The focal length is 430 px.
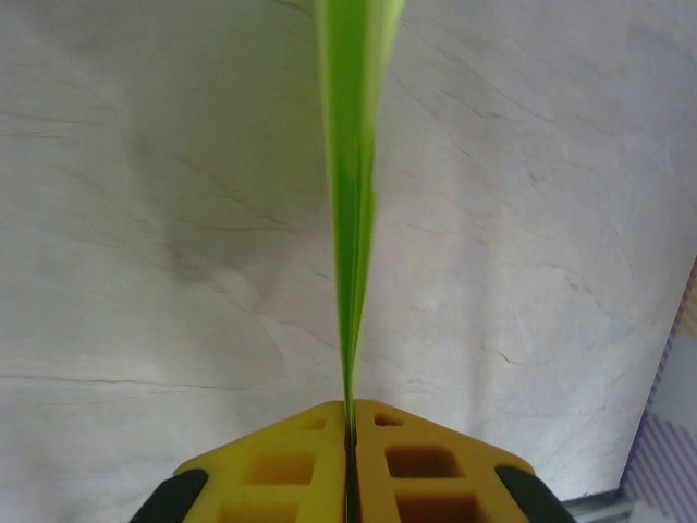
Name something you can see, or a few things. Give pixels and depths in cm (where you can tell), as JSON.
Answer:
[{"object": "narrow lime-green folded paper plane", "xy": [354, 162]}, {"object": "tabletop", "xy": [163, 274], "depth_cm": 15.1}]

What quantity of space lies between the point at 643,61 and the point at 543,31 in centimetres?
10.7

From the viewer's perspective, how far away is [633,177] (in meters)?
0.30

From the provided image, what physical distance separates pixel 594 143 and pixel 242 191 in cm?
23.1

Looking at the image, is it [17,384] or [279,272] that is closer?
[17,384]

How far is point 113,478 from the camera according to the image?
6.21 inches

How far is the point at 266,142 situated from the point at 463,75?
10.5cm

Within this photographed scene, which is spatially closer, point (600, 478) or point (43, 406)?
point (43, 406)

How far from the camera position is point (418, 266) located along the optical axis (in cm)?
21.4

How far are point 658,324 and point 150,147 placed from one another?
0.43 m

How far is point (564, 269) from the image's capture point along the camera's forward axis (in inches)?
11.16

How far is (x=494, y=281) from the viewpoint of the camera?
248mm

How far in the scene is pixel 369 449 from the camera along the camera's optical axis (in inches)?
2.73

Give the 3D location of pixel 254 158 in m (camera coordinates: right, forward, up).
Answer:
(-0.033, 0.159, 0.039)

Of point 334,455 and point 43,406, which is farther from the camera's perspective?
point 43,406

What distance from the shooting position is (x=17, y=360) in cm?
13.4

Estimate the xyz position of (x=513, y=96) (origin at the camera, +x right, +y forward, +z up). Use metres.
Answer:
(0.089, 0.222, 0.087)

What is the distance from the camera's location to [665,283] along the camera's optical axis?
372 millimetres
